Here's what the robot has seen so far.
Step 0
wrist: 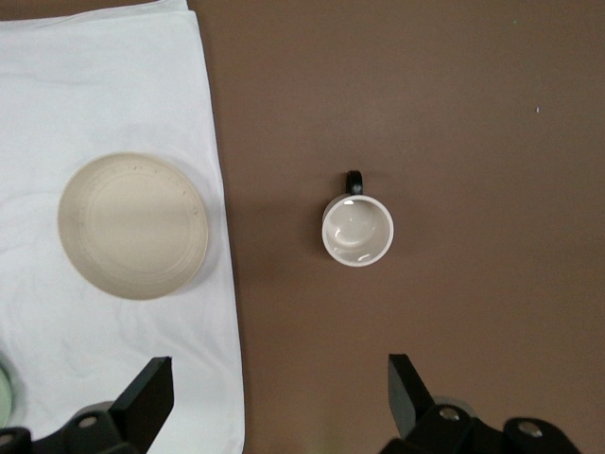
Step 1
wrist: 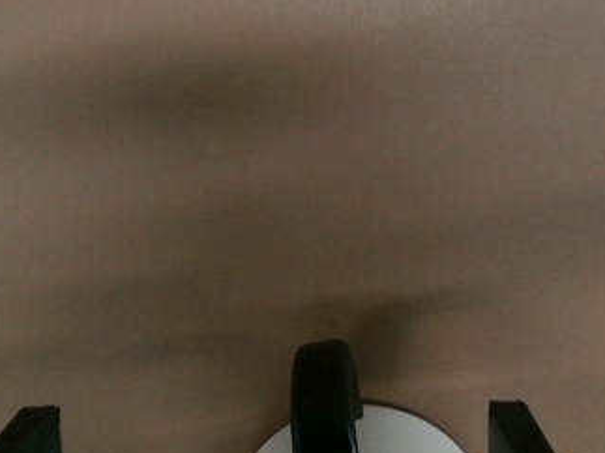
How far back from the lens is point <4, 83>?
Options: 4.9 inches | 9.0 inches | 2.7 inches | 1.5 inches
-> 9.0 inches
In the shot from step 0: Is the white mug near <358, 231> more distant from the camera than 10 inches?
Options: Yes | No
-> Yes
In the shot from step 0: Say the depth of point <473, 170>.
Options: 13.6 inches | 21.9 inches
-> 21.9 inches
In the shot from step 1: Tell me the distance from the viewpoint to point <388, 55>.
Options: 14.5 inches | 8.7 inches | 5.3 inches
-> 8.7 inches
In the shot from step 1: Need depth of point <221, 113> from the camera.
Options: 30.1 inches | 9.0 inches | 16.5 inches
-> 9.0 inches
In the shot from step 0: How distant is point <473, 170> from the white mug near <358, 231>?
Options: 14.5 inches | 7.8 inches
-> 7.8 inches
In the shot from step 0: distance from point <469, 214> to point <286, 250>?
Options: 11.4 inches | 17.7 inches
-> 11.4 inches
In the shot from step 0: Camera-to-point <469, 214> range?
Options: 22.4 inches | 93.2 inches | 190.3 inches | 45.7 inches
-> 22.4 inches
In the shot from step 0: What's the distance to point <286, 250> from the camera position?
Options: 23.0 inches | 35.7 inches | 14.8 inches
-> 23.0 inches
